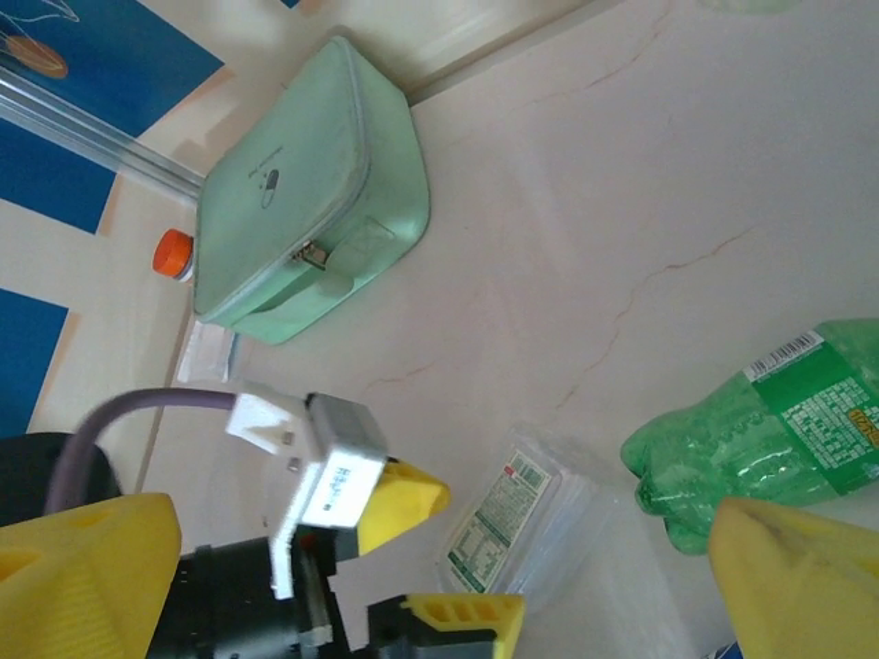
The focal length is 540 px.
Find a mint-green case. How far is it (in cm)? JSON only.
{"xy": [316, 202], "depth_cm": 43.7}
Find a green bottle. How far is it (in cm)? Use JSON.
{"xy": [786, 433], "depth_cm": 20.5}
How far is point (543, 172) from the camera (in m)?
0.407
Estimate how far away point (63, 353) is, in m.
0.690
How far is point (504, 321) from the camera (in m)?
0.387
